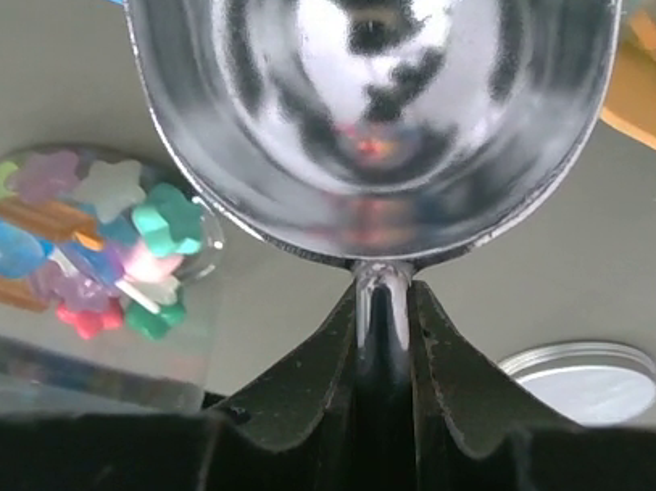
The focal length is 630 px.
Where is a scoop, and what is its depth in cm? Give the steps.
Location: (371, 0)
Edges: (139, 66), (610, 66)
Size in pixels = 610 - 139 = 471 px
True size: about 7.4 cm
Depth = focal length * true size / size in pixels = 630 * 7.4 / 471 = 9.9 cm
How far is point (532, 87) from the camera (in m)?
0.101
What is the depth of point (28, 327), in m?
0.233
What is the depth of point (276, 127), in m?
0.100
